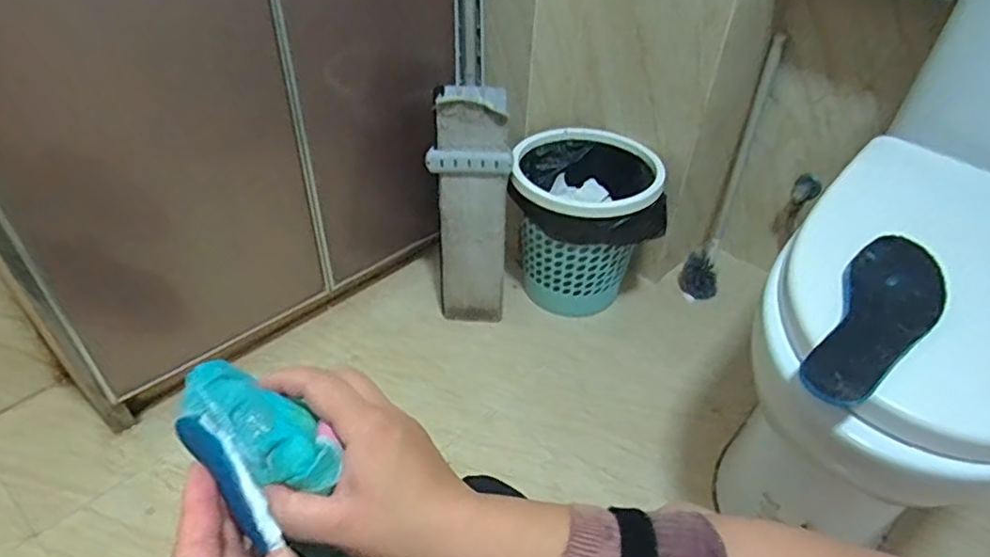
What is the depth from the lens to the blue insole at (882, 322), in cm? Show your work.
Edge pixels: (917, 243), (839, 406)
True size parallel to the image plane ≈ 17.9 cm
Apparent size = √((917 − 839)² + (406 − 243)²) = 181 px
Focal length ≈ 610 px
Distance from the camera = focal length × true size / apparent size = 610 × 17.9 / 181 = 60.3 cm
